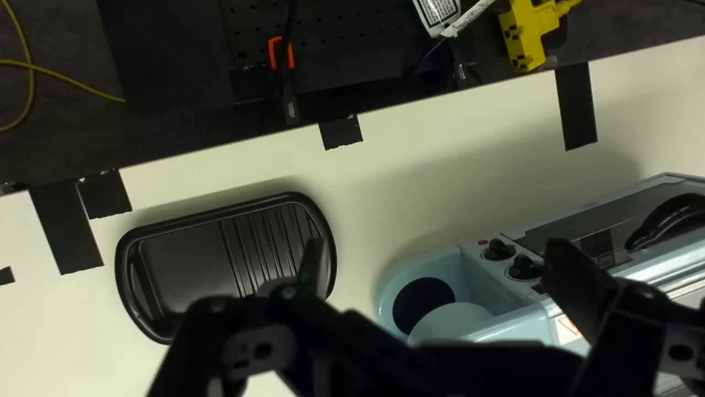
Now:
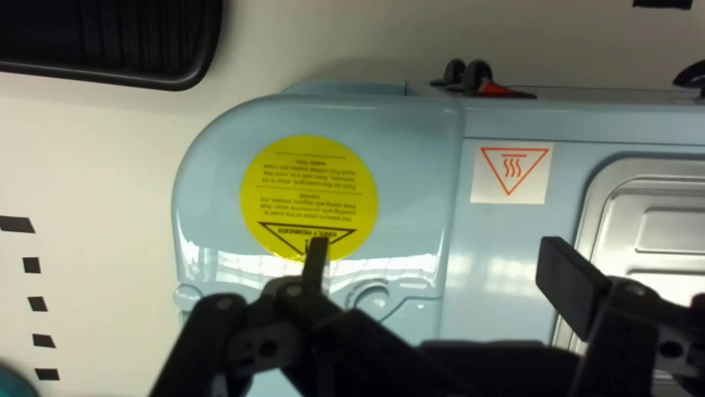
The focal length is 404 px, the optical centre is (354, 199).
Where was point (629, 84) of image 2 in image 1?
[584, 189]
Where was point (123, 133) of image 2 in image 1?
hidden
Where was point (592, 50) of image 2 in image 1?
[556, 180]
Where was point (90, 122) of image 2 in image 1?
hidden
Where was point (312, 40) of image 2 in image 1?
[388, 237]
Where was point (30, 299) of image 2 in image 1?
out of view
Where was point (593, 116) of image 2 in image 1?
hidden
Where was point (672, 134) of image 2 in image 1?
[640, 279]
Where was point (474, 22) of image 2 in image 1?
[482, 191]
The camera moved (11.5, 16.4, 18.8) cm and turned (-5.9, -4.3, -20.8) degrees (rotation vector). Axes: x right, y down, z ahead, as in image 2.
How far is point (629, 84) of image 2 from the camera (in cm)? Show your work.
Same point in image 1: (584, 189)
Lens distortion: small
Without the rotation = (584, 189) rotated by (5.9, 4.3, 20.8) degrees = (620, 239)
Disparity in y = 239 − 84 = 155 px
Pixels from centre = 239 − 199 = 40 px
Depth = (focal length × move down − pixels from centre × move ahead) ÷ disparity = (404 × 16.4 − 40 × 18.8) ÷ 155 = (6625.6 − 752) ÷ 155 = 5873.6 ÷ 155 = 37.9 cm
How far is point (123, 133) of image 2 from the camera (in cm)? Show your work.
Same point in image 1: hidden, so can't triangulate
Depth ≈ 40.3 cm
